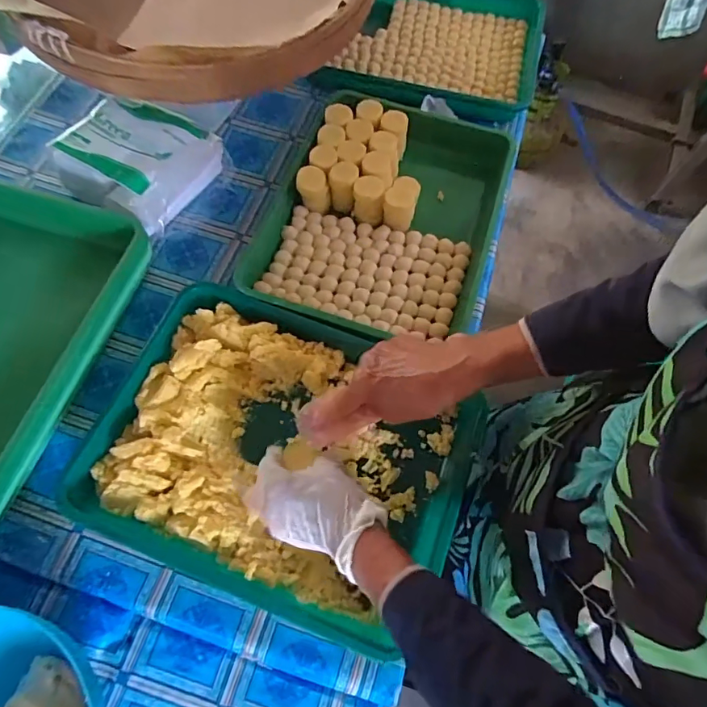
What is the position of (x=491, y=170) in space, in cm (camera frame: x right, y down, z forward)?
(20.2, -26.8, 69.3)

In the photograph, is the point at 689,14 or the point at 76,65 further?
the point at 689,14

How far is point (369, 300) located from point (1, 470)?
412 mm

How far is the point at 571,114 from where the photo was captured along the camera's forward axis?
1.49 m

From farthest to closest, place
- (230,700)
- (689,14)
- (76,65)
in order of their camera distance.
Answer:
(689,14), (76,65), (230,700)

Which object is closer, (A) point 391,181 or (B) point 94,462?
(B) point 94,462

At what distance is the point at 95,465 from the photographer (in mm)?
457

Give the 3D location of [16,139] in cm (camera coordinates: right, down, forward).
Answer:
(-46.4, -29.5, 65.0)

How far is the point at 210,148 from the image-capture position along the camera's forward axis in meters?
0.60

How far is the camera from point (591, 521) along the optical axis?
1.074 feet

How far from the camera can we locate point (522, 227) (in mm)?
1471

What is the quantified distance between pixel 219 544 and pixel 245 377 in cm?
17.1

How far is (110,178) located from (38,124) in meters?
0.21

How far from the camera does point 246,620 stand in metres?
0.44

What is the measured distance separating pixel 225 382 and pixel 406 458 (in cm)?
20.9

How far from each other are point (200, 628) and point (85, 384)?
0.28 meters

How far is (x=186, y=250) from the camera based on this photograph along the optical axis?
0.59 meters

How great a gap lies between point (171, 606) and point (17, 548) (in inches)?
6.39

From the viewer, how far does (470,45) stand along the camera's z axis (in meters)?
0.75

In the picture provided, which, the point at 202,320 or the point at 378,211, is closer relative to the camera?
the point at 202,320

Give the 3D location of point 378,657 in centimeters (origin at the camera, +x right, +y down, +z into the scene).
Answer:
(2.1, 25.7, 39.9)

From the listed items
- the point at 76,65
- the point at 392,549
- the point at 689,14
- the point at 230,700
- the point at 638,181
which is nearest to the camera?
the point at 392,549

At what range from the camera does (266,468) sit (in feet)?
1.41
